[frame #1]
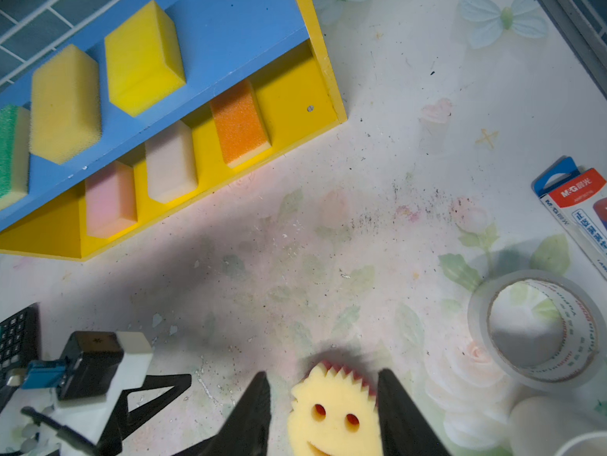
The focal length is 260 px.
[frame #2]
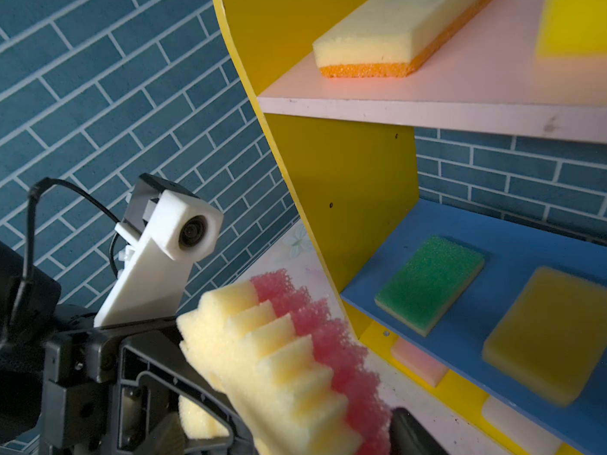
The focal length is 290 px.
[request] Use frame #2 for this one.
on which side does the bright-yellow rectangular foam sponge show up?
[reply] Right.
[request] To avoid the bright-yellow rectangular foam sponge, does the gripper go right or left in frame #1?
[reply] Right.
